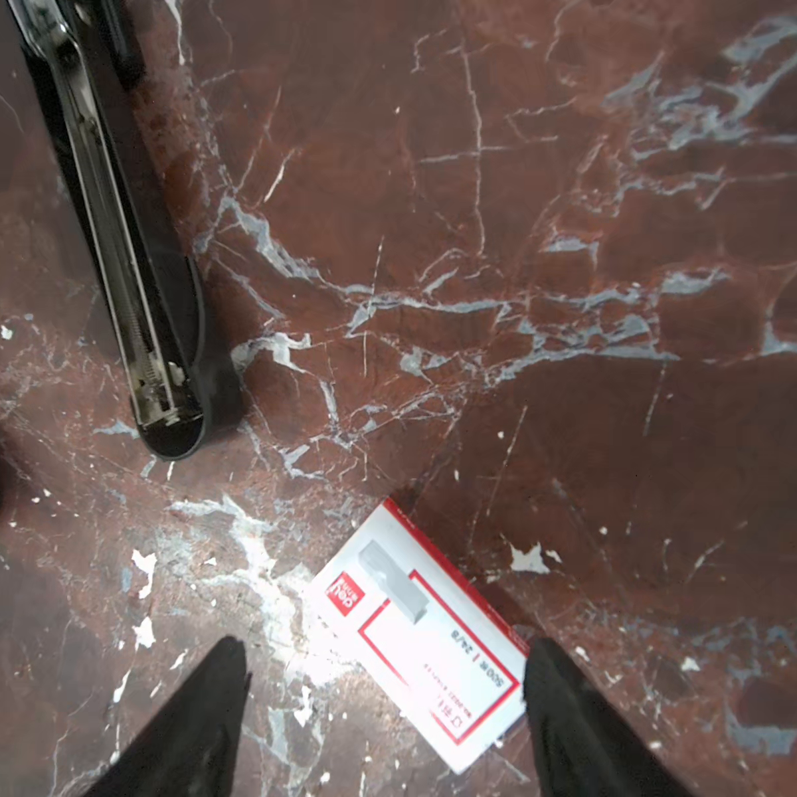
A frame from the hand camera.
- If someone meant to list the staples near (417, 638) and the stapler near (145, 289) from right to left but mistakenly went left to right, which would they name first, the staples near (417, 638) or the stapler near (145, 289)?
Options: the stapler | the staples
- the stapler
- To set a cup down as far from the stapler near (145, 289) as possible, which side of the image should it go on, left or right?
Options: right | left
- right
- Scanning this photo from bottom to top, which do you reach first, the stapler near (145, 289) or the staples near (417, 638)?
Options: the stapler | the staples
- the staples
